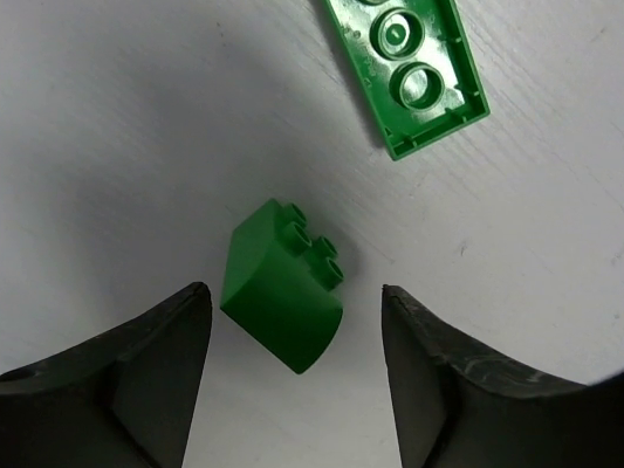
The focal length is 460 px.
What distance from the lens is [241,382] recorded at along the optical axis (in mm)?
188

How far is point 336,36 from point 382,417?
15.6 centimetres

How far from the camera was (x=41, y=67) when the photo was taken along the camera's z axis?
0.134 metres

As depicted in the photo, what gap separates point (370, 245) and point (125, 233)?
86mm

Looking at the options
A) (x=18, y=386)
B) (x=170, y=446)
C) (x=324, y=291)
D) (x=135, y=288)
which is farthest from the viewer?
(x=135, y=288)

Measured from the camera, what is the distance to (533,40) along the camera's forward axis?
0.142 metres

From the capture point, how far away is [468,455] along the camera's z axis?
0.208 ft

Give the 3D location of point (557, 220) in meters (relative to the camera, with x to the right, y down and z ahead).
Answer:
(0.091, -0.005, 0.169)

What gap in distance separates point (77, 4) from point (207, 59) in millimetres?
38

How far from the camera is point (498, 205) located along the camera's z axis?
0.164 m

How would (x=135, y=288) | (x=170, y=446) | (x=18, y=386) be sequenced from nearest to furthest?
(x=18, y=386) < (x=170, y=446) < (x=135, y=288)

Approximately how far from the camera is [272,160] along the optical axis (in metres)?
0.151

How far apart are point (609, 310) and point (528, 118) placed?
94mm

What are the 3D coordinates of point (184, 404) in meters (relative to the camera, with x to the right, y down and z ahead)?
(-0.033, 0.044, 0.118)

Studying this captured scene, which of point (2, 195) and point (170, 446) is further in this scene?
point (2, 195)

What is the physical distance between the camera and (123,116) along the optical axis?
5.57 inches

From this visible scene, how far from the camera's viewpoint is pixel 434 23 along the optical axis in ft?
0.428

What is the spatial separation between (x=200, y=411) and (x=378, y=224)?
0.361 ft

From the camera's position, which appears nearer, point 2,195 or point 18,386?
point 18,386

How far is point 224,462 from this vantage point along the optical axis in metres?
0.207

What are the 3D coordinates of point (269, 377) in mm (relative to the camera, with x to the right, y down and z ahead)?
(-17, 59, 188)

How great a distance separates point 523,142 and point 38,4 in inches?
6.06
